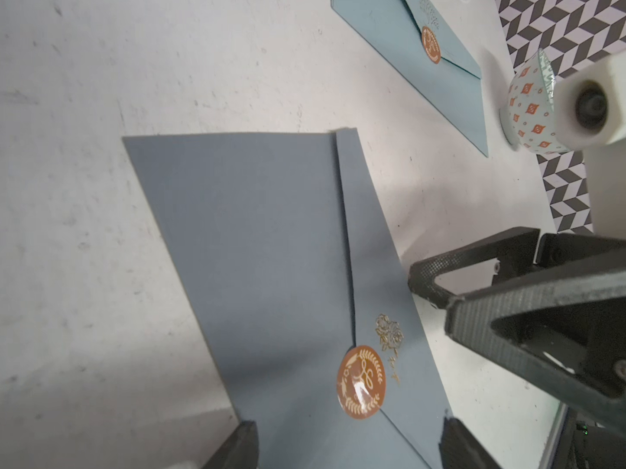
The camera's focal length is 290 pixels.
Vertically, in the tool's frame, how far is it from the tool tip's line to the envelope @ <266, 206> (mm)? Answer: 52 mm up
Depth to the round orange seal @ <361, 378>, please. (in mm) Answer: approx. 139 mm
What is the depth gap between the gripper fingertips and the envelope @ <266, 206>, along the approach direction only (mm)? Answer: approx. 55 mm
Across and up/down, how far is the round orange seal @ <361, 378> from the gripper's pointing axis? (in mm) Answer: 12 mm to the right, 21 mm down
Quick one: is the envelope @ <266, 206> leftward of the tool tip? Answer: yes
